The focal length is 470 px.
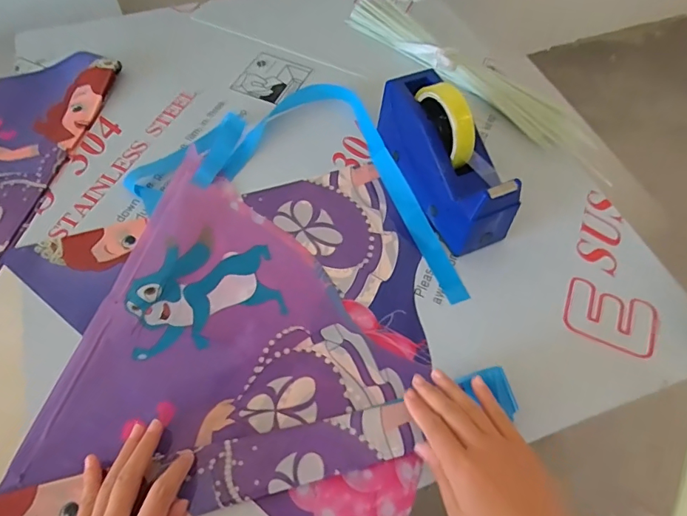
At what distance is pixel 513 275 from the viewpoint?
52.2cm

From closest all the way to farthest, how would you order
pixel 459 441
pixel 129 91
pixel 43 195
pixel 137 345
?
pixel 459 441, pixel 137 345, pixel 43 195, pixel 129 91

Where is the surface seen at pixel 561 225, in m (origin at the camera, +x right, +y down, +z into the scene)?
(0.259, -0.038, 0.559)

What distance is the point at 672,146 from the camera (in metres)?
1.286

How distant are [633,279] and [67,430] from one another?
59.7 cm

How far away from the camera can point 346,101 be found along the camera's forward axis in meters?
0.626

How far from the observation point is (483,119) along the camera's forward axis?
645 millimetres

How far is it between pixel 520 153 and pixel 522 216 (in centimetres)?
10.6

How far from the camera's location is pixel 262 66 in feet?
2.255

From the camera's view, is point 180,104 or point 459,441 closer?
point 459,441

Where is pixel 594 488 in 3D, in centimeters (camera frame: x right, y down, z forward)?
(47.3, 43.5, 88.3)

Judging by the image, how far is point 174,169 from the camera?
1.853 ft

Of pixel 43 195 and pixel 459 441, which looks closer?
pixel 459 441

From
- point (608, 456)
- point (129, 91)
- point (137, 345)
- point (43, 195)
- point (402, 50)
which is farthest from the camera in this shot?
point (608, 456)

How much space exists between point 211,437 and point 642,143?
1.387 m

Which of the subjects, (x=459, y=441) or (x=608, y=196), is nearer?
(x=459, y=441)

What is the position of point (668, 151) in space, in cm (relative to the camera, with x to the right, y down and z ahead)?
(87.7, -28.7, 127.8)

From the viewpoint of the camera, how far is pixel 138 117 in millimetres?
613

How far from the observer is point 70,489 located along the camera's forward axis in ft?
1.269

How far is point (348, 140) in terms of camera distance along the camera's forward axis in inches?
24.28

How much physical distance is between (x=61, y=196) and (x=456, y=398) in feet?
1.617

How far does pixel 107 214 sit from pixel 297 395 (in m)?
0.306

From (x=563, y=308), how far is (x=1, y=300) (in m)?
0.589
